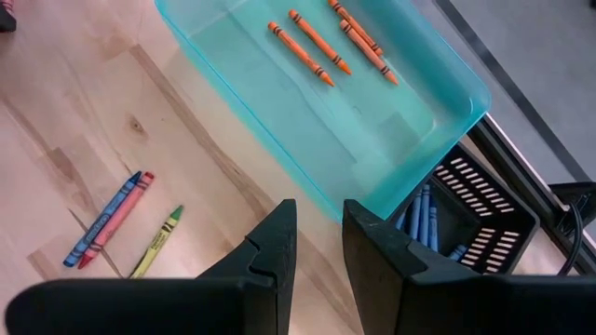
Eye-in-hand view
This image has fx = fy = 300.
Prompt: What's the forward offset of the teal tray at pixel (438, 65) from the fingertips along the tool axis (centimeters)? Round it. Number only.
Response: 22

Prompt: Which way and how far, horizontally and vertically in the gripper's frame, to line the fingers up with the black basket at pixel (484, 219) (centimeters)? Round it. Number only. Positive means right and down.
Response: (18, 10)

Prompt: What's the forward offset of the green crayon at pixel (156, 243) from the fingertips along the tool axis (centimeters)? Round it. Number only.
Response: 12

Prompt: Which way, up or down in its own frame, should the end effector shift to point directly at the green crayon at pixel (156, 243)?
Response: down

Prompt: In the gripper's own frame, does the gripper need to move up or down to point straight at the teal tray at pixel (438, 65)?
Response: up

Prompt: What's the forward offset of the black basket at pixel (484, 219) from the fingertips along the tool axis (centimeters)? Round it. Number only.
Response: 17

